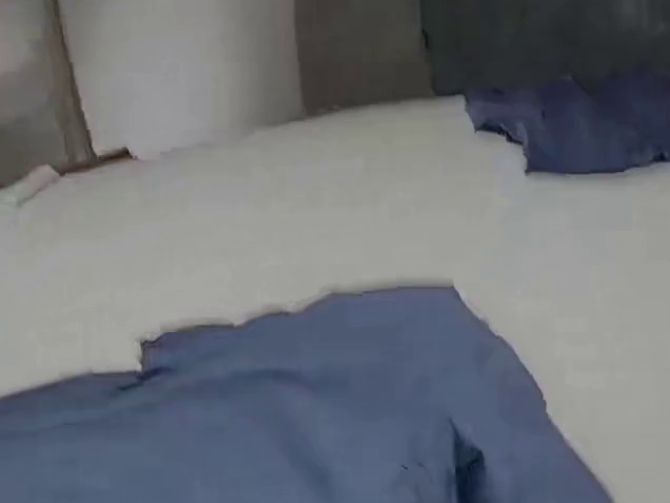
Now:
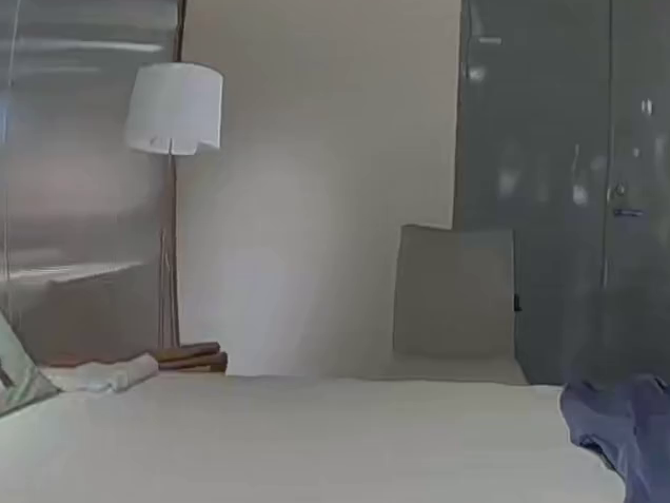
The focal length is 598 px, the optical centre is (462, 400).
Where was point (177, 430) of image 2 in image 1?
[72, 218]
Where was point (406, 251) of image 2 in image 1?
[301, 9]
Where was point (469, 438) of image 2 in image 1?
[366, 150]
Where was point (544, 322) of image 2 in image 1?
[470, 70]
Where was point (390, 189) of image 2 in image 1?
out of view
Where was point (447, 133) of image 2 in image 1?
out of view
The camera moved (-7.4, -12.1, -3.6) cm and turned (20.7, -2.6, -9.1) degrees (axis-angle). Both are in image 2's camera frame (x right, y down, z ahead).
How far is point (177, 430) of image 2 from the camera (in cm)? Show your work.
Same point in image 1: (72, 218)
Lens distortion: too large to triangulate
Depth by eye ≈ 88.5 cm
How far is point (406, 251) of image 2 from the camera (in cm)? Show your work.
Same point in image 1: (301, 9)
Lens distortion: too large to triangulate
Depth by eye ≈ 183.7 cm
